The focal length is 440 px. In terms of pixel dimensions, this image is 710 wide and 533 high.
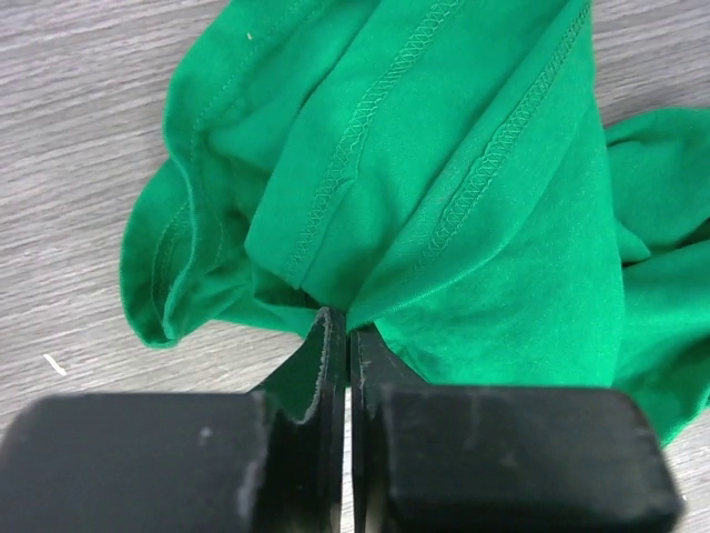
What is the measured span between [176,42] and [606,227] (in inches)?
6.36

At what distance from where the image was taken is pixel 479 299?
135 mm

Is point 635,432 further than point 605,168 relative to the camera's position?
No

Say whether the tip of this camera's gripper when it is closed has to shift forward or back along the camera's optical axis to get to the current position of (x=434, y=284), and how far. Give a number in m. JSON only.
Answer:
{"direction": "back", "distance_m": 0.021}

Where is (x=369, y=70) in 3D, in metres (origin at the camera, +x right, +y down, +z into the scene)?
(0.004, -0.061, 0.134)

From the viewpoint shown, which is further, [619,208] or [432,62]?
[619,208]

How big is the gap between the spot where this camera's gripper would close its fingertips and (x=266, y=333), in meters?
0.047

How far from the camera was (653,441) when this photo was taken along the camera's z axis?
0.106 ft

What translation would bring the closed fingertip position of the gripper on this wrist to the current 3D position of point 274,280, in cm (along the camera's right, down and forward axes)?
(-2.6, -1.4, 0.8)

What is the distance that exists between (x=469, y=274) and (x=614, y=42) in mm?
126

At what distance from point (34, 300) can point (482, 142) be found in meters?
0.174

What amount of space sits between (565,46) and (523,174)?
4.4 cm

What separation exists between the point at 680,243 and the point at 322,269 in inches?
5.64

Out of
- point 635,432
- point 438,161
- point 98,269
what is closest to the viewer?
point 635,432

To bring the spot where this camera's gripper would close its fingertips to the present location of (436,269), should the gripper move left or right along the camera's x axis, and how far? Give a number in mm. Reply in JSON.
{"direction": "right", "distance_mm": 27}

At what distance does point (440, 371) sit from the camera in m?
0.149

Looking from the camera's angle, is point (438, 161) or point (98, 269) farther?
point (98, 269)

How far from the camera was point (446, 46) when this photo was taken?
0.136 meters

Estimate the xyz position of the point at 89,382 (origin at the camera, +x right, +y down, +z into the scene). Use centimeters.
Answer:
(-10.8, 4.6, 17.5)

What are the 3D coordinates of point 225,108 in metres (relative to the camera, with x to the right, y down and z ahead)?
(-0.044, -0.054, 0.147)

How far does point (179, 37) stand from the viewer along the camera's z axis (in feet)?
0.513

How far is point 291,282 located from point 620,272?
0.109 m

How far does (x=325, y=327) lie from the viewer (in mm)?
125

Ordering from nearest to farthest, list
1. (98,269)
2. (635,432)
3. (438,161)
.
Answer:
(635,432)
(438,161)
(98,269)

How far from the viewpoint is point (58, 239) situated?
6.46 inches

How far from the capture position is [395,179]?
0.132m

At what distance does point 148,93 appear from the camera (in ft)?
0.520
